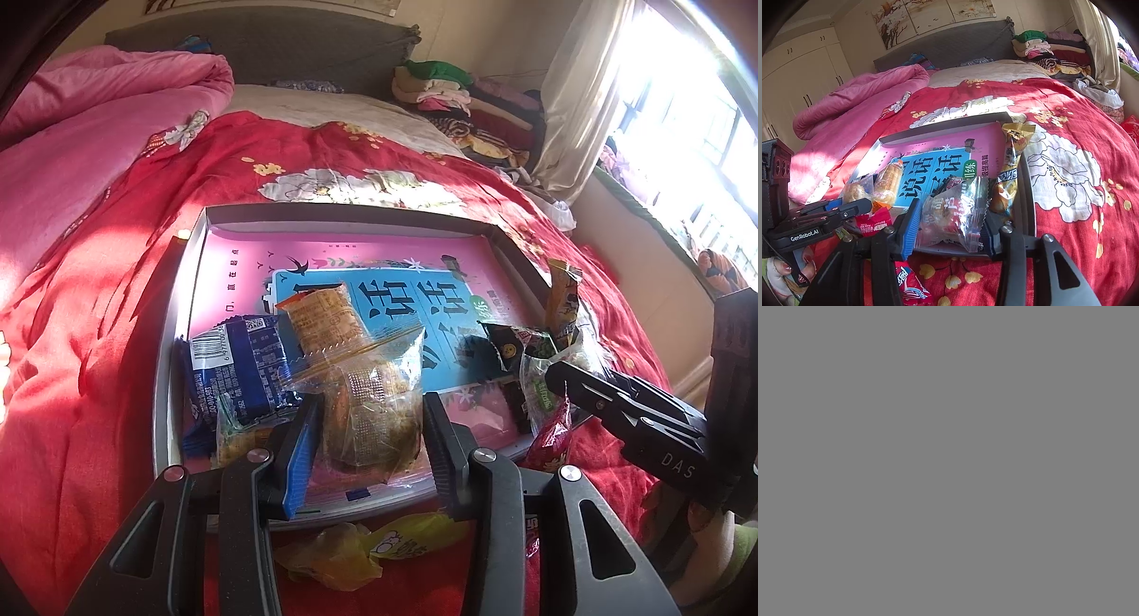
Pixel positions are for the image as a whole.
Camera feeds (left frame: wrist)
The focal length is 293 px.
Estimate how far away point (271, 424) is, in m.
0.11
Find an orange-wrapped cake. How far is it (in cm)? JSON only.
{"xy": [328, 323], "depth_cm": 16.3}
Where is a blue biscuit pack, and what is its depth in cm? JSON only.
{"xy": [237, 364], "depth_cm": 13.2}
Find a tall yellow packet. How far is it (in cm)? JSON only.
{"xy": [565, 299], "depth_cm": 20.9}
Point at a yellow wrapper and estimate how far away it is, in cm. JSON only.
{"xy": [379, 545], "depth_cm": 8.5}
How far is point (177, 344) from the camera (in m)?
0.14
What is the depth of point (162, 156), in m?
0.28
